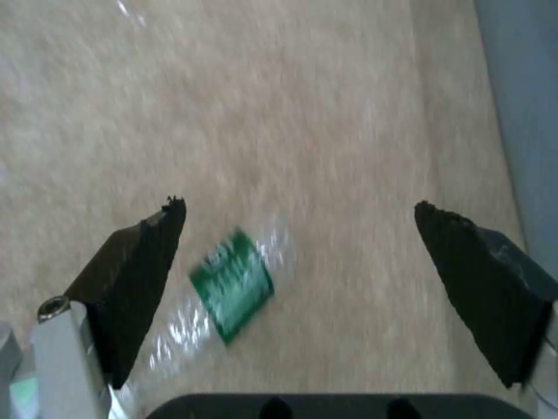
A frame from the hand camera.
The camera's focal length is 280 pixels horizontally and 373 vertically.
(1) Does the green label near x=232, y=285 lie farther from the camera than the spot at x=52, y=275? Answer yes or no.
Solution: no
